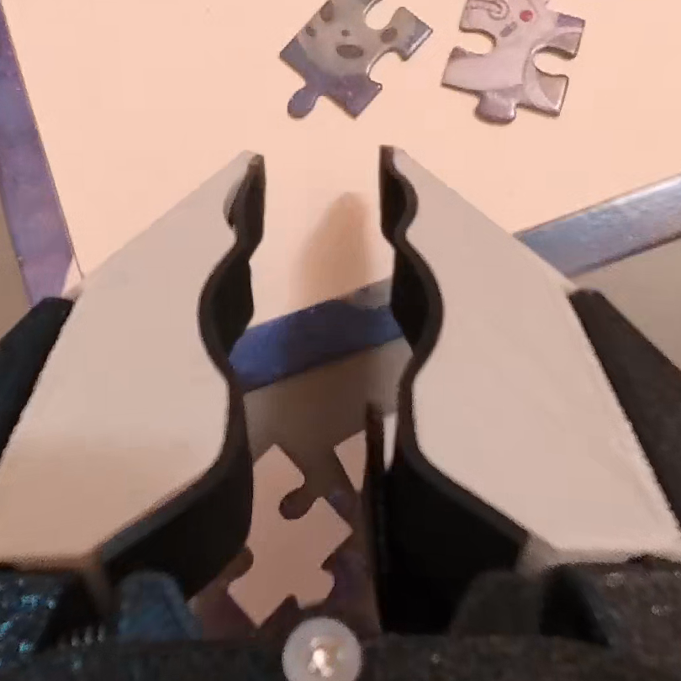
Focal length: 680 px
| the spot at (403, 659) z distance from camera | 2.2 inches. |
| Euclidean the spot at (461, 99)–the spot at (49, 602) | 5.8 inches. |
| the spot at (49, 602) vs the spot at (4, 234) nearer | The spot at (49, 602). |
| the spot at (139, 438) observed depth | 3.0 inches. |
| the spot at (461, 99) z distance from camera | 6.6 inches. |
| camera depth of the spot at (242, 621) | 6.9 inches. |
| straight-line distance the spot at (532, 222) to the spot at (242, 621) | 4.7 inches. |
